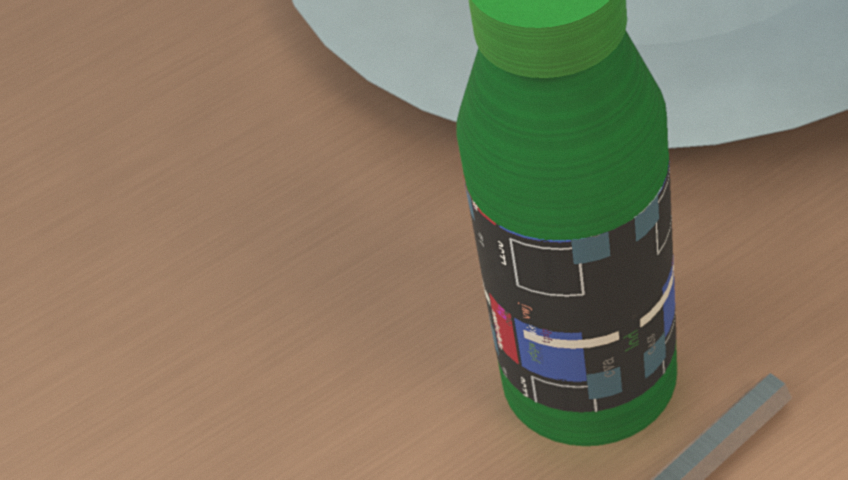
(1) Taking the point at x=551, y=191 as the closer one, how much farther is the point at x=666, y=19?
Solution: It's 15.4 centimeters deeper.
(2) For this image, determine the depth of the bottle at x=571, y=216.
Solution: Somewhere near 33.7 centimeters.
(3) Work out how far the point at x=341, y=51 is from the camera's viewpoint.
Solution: Roughly 48.1 centimeters from the viewpoint.
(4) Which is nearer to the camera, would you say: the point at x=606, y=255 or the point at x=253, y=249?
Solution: The point at x=606, y=255 is in front.
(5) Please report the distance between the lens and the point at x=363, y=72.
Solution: Roughly 47.4 centimeters from the viewpoint.
